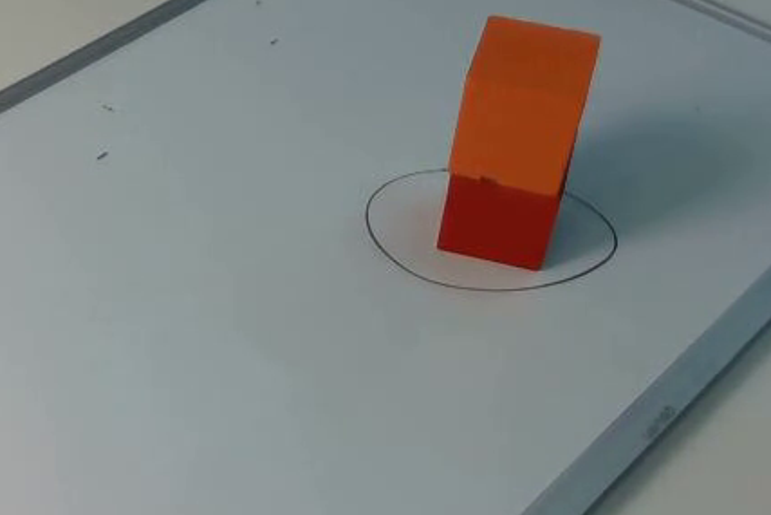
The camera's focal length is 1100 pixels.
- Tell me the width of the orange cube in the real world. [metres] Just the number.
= 0.050
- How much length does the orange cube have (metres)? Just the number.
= 0.110
